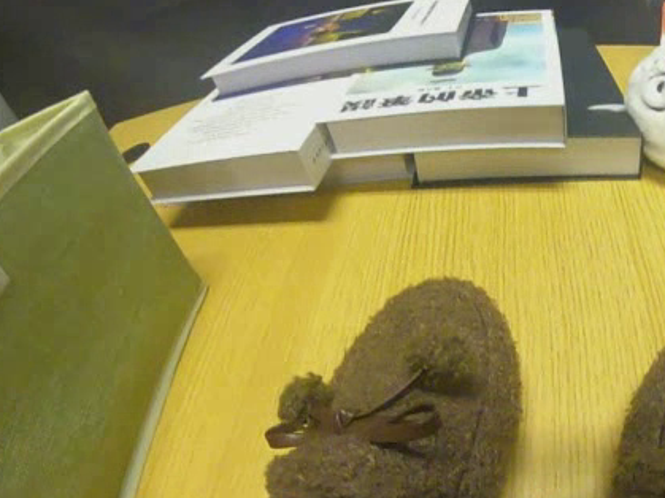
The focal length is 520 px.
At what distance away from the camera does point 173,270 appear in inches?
12.99

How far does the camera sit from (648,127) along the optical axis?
287mm

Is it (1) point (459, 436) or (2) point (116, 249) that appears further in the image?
(2) point (116, 249)

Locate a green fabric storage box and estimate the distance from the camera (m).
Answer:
(7, 363), 0.197 m

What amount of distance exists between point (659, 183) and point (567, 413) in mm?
197

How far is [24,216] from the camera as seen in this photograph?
8.61 inches

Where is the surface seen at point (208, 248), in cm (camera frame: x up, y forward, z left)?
(0.3, 39.7, 9.6)

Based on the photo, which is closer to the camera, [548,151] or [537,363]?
[537,363]

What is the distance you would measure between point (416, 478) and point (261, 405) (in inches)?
5.81

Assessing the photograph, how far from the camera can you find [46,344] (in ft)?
0.730

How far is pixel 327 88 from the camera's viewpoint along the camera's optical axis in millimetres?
402

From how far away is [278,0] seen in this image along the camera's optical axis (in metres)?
0.669

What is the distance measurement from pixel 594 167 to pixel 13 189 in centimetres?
34.0

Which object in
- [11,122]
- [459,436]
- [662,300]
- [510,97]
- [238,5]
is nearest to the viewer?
[459,436]

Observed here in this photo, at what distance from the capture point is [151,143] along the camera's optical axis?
0.672 m

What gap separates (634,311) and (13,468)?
314 millimetres

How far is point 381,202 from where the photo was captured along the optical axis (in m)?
0.366

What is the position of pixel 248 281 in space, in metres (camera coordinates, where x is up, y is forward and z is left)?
(-0.024, 0.351, 0.057)
